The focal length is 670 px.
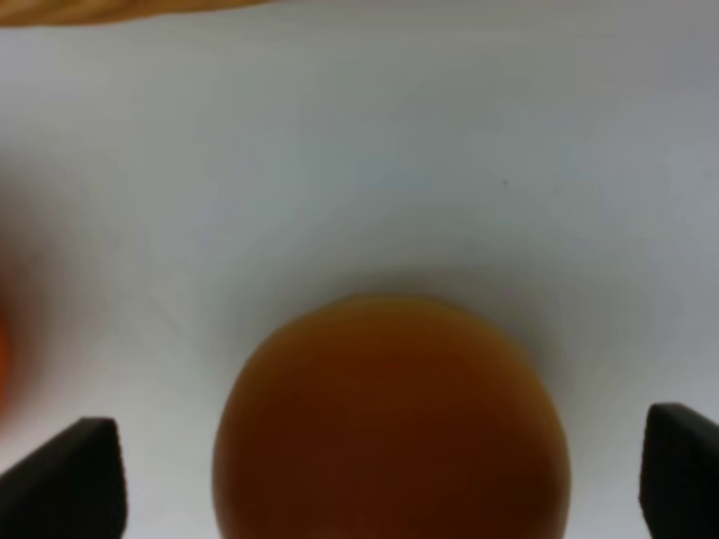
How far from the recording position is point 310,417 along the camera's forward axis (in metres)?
0.117

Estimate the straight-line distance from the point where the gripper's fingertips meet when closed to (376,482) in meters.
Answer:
0.008

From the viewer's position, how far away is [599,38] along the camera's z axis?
0.151 meters

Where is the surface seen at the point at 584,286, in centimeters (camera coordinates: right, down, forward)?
(5.2, 0.3, 15.6)

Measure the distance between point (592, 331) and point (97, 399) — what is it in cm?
11.7

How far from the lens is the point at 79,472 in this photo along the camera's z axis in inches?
4.06

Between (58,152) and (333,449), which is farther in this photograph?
(58,152)

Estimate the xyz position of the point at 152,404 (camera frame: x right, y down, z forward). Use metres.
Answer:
(-0.049, 0.031, 0.161)

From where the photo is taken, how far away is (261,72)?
15.3cm

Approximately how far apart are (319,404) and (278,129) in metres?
0.068

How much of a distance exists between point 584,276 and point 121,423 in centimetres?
11.4

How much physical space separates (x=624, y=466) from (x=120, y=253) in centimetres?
12.8

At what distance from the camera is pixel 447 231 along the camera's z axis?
156mm

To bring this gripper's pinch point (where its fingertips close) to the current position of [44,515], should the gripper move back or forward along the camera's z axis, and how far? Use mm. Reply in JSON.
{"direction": "back", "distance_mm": 26}

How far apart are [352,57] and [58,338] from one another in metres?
0.094

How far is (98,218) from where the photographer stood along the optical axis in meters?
0.158

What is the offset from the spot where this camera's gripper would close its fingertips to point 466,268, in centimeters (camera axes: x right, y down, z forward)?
(2.1, -3.2, 3.7)

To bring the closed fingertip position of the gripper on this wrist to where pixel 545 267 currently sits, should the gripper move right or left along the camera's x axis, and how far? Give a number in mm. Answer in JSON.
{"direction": "right", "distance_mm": 39}

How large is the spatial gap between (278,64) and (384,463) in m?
0.091

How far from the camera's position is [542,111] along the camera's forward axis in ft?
0.502

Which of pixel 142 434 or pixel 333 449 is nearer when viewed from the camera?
pixel 333 449

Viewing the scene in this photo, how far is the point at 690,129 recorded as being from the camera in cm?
15.3

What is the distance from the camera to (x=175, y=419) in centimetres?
16.2

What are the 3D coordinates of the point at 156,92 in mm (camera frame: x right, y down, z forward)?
(-46, -41, 154)
